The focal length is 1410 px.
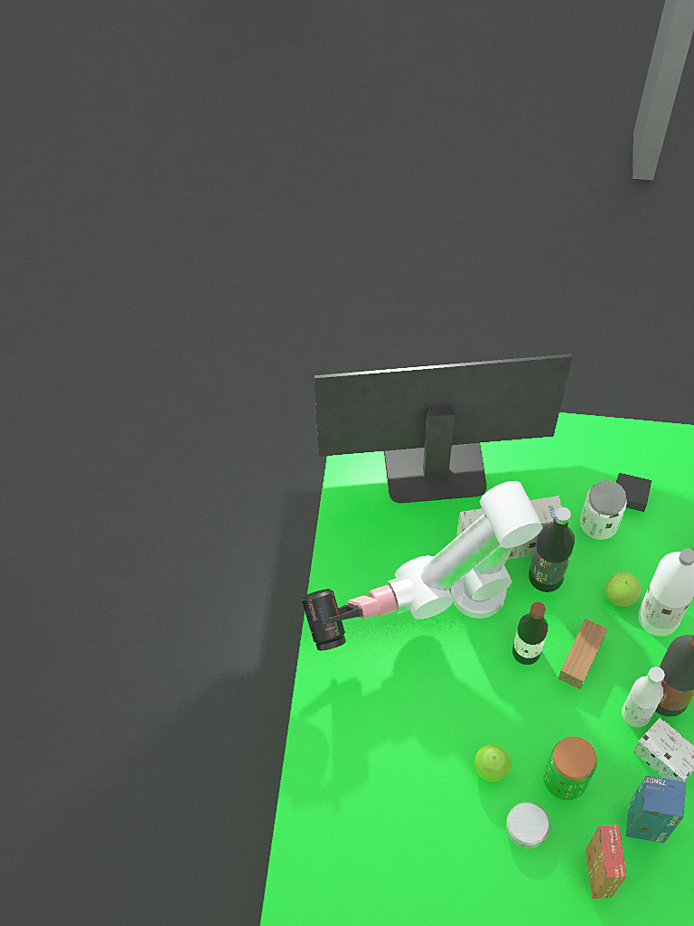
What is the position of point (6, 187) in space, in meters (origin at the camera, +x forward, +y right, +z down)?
(4.381, -1.056, -0.854)

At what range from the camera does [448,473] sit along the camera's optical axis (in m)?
3.158

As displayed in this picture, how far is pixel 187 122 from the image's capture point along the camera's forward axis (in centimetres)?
450.0

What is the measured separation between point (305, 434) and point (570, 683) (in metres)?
1.285

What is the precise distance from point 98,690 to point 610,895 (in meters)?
1.463

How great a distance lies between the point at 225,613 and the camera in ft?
12.105

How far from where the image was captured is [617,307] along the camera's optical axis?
4.139m

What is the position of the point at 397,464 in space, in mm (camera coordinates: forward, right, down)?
(3183, 113, 3)

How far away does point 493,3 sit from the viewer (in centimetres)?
473.6

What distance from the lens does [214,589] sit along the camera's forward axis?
372.3 centimetres

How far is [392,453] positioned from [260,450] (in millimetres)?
802

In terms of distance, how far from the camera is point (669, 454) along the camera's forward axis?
319.9 cm

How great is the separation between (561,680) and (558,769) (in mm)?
275

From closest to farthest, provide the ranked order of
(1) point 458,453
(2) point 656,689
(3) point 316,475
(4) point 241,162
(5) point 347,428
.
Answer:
1. (2) point 656,689
2. (5) point 347,428
3. (1) point 458,453
4. (3) point 316,475
5. (4) point 241,162

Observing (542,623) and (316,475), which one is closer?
(542,623)

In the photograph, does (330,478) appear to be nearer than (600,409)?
Yes

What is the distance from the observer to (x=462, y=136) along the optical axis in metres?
4.459
